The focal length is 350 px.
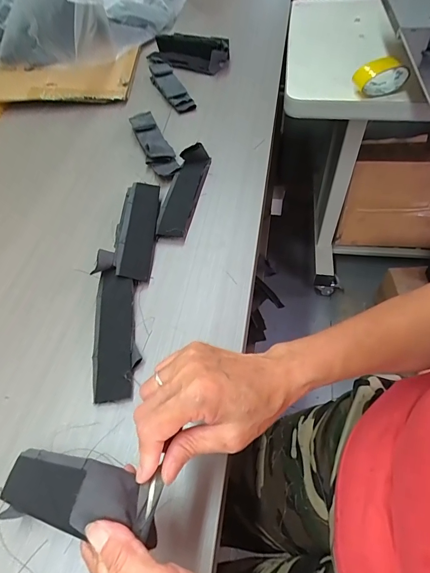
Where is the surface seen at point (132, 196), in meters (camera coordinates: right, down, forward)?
(-0.125, -0.135, 0.524)

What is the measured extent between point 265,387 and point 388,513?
150 mm

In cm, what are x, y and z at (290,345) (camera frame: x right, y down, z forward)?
(6.4, 5.0, 29.2)

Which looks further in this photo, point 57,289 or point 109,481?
point 57,289

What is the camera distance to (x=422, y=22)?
0.578 metres

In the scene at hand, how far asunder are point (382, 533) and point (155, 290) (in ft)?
1.109

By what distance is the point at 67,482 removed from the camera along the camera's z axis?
26.6cm

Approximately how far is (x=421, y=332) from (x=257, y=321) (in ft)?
2.234

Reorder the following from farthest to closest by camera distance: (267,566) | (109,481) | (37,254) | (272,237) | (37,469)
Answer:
(272,237)
(37,254)
(267,566)
(37,469)
(109,481)

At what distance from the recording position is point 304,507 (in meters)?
0.394

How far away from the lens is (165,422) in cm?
22.1

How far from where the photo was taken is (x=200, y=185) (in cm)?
56.5

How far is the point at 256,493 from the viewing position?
44.4cm

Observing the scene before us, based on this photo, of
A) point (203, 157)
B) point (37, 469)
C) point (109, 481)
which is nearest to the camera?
point (109, 481)

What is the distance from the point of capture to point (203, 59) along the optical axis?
31.57 inches

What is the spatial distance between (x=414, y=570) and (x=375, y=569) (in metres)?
0.039

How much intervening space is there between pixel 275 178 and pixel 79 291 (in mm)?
1180

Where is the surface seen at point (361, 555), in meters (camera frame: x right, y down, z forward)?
(0.117, 0.215, 0.276)

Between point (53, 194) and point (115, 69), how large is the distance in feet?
1.378

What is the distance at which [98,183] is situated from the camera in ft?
1.983

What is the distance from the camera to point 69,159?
644 mm

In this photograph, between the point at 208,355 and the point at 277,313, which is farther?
the point at 277,313

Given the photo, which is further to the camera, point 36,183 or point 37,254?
point 36,183
